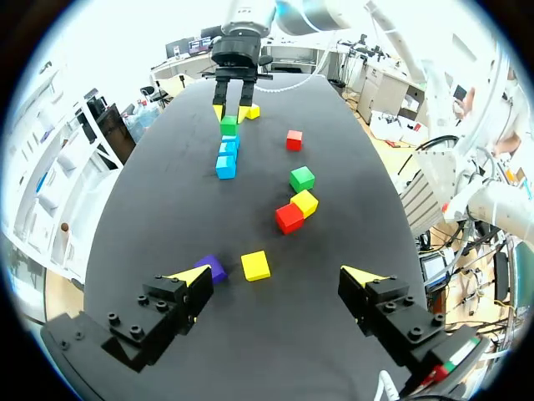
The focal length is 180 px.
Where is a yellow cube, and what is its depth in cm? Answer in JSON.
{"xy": [254, 262], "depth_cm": 21.1}
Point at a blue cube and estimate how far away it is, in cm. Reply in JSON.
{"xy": [225, 167], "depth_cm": 29.5}
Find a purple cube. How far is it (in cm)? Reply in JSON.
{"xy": [219, 275], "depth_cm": 20.5}
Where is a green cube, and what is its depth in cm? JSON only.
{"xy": [301, 177], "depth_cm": 28.2}
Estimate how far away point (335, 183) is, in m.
0.314
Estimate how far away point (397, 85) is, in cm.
124.0
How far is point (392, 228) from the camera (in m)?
0.262
